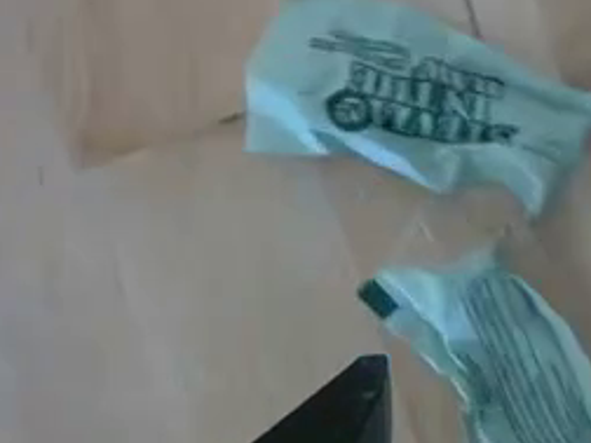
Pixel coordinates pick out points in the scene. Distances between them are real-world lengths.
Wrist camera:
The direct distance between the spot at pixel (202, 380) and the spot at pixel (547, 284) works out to 65 mm.
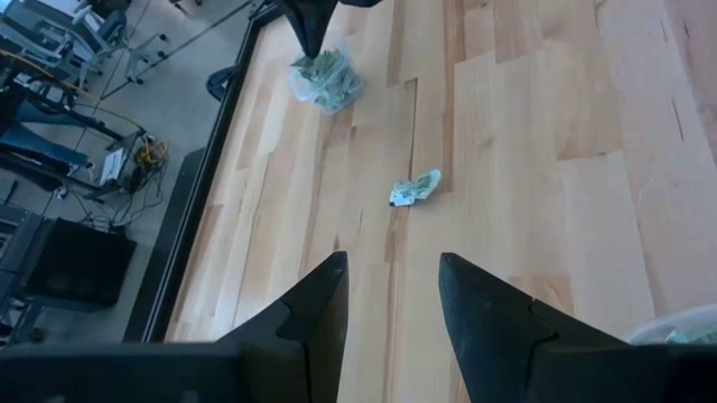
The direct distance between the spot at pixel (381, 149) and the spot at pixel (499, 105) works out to 129 mm.
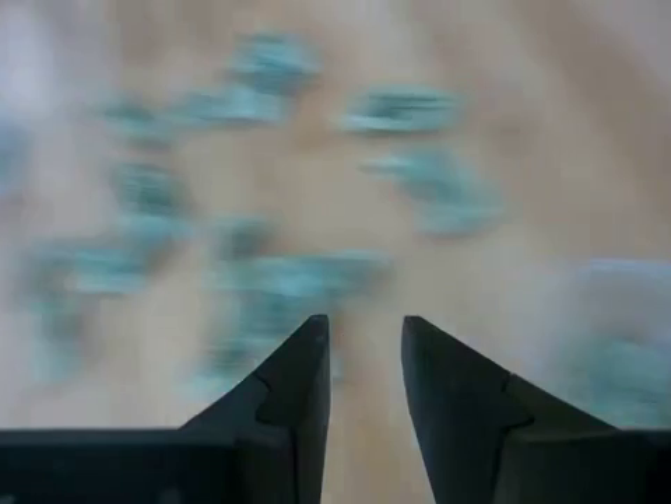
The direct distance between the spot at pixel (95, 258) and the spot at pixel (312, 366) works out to 270 mm.
